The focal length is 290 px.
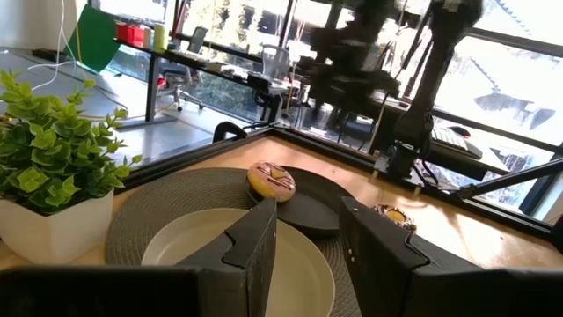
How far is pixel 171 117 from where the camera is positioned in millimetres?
3495

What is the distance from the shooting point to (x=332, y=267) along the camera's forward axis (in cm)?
36.2

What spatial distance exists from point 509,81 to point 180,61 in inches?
129.87

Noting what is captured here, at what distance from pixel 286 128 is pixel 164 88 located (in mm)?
3522

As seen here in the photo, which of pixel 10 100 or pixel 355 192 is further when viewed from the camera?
pixel 355 192

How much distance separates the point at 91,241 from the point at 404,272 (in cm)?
31.7

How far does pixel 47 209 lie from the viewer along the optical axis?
0.746 ft

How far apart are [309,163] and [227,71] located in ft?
5.727

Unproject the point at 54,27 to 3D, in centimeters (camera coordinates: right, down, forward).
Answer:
(-317.0, -184.7, 389.5)

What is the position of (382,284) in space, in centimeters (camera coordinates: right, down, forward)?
(2.5, 3.1, 7.1)

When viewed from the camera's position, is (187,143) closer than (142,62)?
Yes

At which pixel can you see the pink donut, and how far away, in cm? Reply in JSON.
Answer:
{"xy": [270, 180], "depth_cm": 44.8}

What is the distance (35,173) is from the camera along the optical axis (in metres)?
0.207

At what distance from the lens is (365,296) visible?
0.266 feet

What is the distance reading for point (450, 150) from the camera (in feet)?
3.185

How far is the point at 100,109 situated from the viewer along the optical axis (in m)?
3.064

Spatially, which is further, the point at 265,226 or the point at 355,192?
the point at 355,192

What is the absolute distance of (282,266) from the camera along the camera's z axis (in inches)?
13.24
